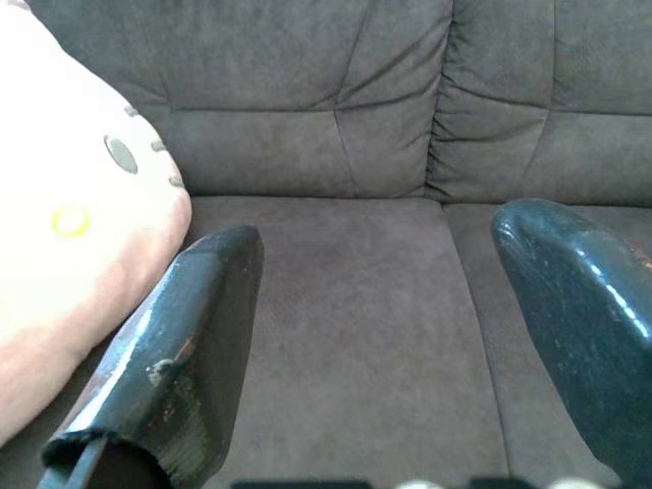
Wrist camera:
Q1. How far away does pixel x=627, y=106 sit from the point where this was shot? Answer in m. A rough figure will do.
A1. It's about 0.53 m away.

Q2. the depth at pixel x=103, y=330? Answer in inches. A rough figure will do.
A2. I'd say 14 in.

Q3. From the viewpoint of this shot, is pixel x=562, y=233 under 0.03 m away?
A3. No

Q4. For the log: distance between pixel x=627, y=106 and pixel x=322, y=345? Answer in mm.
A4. roughly 499 mm

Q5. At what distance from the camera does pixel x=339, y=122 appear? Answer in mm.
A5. Close to 571 mm.

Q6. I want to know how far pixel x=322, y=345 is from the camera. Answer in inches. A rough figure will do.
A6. I'd estimate 15 in.

